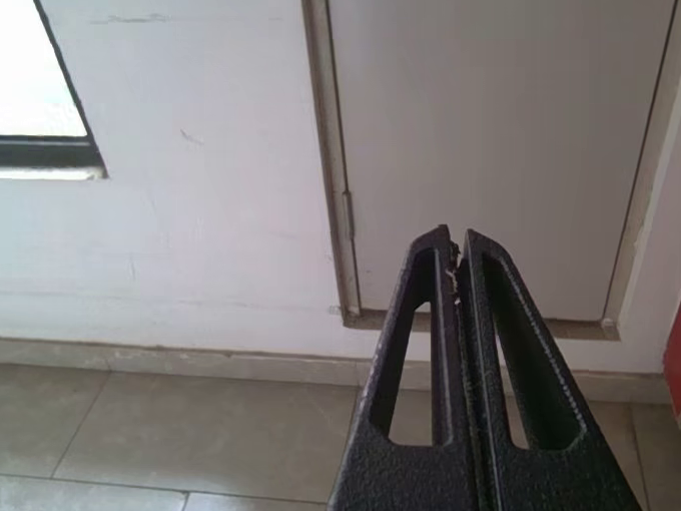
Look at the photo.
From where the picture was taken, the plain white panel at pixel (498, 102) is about 1.0 m away.
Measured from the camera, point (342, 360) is 1.5 m away.
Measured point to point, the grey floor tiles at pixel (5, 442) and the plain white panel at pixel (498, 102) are 1.3 m apart.
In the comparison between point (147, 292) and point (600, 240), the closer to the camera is point (600, 240).
